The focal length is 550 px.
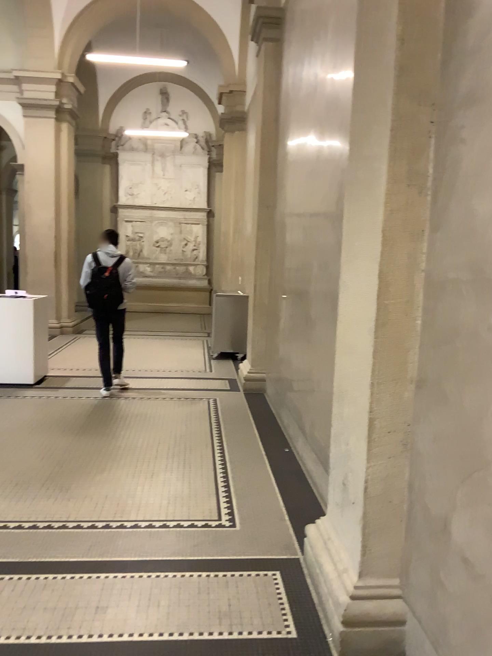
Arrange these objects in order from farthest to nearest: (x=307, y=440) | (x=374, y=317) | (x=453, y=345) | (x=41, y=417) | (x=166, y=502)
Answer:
(x=41, y=417) → (x=307, y=440) → (x=166, y=502) → (x=374, y=317) → (x=453, y=345)

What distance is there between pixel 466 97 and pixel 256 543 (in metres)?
2.35

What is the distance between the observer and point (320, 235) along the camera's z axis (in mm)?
3689

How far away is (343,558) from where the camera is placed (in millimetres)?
2318

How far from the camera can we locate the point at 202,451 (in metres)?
4.33

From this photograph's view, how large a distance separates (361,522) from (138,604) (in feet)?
3.44

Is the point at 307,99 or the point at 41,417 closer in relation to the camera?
the point at 307,99

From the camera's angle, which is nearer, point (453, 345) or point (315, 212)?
point (453, 345)

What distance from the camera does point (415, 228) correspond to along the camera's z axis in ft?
6.68

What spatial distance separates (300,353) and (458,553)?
278 centimetres

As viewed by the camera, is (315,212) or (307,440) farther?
(307,440)

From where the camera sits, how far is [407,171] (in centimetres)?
201

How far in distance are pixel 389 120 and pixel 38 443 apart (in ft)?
11.7

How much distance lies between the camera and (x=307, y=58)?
4031 mm

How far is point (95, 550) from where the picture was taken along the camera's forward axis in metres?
2.79

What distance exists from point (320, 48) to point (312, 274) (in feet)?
5.01

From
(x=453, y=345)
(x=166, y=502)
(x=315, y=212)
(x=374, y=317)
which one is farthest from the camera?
(x=315, y=212)

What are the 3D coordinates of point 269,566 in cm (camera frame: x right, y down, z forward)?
(11, 120, 272)

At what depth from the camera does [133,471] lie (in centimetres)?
386

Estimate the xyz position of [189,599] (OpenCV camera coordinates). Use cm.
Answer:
(-26, 122, 244)

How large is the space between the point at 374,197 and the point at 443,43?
1.87ft

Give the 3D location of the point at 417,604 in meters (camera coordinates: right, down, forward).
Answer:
(0.63, 1.03, 2.03)

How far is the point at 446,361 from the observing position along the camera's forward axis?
6.02 ft
